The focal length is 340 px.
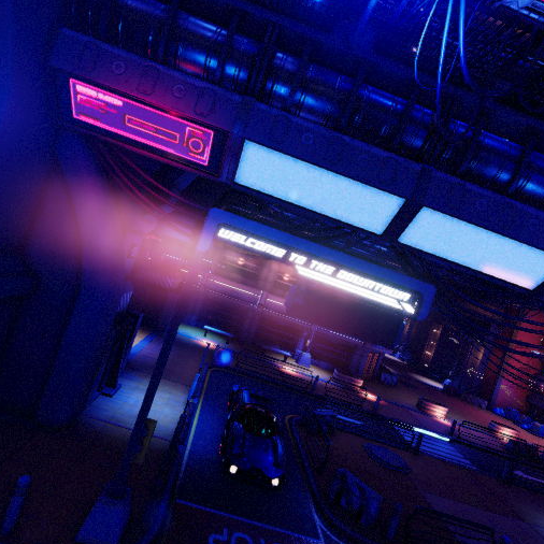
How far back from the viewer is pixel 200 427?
13388mm

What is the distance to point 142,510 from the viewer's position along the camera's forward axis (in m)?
8.24

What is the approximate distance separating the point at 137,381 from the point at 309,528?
29.1ft

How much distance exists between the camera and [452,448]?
850 inches

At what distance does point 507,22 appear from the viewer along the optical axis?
676 cm

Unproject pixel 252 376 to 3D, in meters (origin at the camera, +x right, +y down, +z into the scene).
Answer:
(-1.27, 6.53, 21.67)

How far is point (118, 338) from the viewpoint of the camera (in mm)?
12831

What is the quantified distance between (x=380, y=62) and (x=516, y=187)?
517 centimetres

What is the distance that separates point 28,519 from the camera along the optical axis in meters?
6.97

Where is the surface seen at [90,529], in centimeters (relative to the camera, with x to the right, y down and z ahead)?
(-365, 517, 697)

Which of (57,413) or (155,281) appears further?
(155,281)

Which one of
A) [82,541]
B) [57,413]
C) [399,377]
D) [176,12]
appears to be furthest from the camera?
[399,377]

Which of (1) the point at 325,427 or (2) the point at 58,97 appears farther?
(1) the point at 325,427

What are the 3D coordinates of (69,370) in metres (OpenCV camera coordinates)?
(-5.86, 2.83, 9.87)

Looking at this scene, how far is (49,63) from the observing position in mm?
8160

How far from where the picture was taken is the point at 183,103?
847cm

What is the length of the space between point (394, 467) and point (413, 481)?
86 centimetres

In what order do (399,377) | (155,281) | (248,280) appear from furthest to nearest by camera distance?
(399,377) > (248,280) > (155,281)

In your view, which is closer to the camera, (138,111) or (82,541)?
(82,541)

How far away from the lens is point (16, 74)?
7.51m

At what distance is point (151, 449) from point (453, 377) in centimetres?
4433

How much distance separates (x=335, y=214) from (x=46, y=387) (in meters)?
9.70

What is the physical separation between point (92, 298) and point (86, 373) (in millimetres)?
2350
